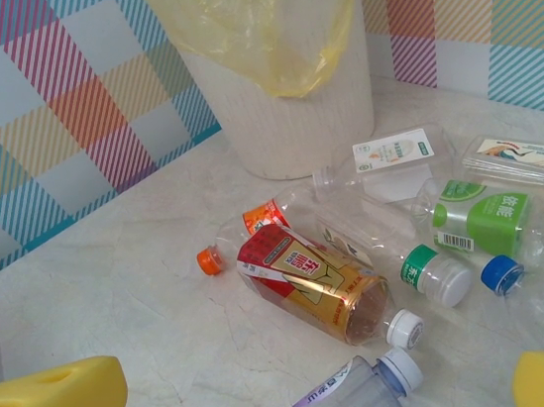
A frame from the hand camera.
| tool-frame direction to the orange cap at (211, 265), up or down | down |
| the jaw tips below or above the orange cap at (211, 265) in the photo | below |
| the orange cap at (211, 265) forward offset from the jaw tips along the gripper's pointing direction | 308 millimetres |
